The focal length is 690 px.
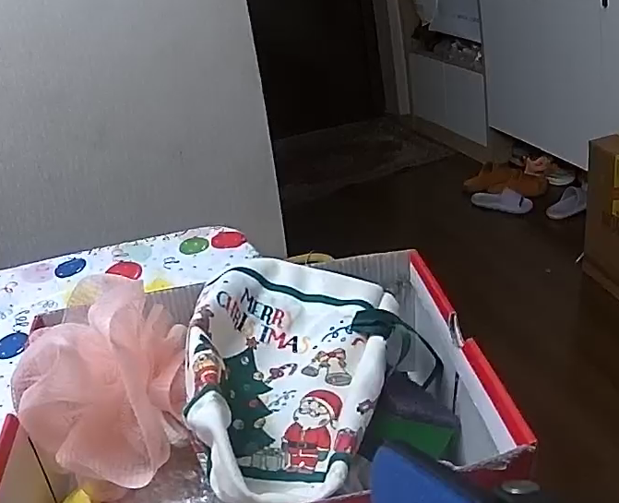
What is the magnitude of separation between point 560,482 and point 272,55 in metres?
2.24

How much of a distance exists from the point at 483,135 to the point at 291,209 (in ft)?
2.82

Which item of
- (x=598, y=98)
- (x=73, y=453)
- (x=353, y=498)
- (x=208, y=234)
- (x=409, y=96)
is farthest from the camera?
(x=409, y=96)

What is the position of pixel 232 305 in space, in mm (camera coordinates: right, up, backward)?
(-43, -31, -385)

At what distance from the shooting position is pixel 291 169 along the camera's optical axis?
2.86m

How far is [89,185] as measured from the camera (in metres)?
1.38

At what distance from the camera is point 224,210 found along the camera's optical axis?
1.53 m

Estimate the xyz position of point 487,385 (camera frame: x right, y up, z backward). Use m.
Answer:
(0.094, -0.067, -0.342)

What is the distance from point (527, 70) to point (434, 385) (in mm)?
2144

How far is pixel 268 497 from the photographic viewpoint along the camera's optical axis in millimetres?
279

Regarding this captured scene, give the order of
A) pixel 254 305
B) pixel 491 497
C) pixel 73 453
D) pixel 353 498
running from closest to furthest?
pixel 491 497, pixel 353 498, pixel 73 453, pixel 254 305

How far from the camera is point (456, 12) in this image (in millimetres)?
2742

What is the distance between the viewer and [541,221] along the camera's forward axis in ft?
7.43

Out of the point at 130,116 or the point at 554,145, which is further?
the point at 554,145

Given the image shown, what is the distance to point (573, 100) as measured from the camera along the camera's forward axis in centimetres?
212.4

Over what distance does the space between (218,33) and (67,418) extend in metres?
1.18

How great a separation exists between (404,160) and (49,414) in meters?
2.65

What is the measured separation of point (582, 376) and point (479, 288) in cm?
47.0

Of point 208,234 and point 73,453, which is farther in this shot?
point 208,234

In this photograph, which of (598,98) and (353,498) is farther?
(598,98)

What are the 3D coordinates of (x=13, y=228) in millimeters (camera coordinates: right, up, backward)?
(-618, 53, -1350)

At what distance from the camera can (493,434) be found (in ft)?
1.08

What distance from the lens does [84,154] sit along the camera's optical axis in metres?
1.36
